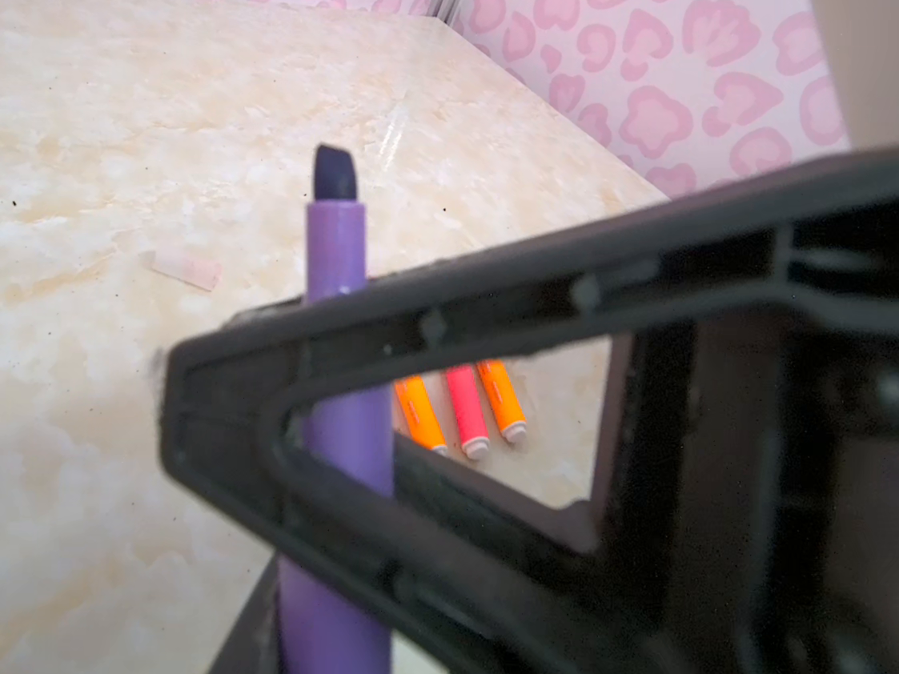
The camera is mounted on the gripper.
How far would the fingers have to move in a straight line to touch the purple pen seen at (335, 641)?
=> My estimate: 0.023 m.
